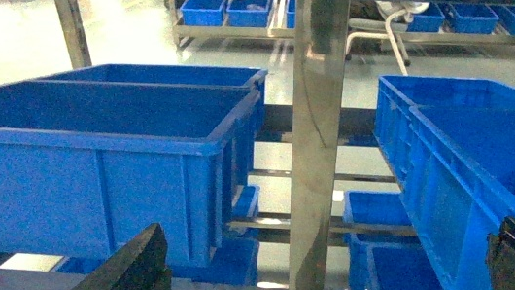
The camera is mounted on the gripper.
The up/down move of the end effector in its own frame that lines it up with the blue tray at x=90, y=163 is 17.1cm down.
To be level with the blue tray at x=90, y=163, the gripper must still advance 30.0cm.
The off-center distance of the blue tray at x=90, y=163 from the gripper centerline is 24.1cm to the left.
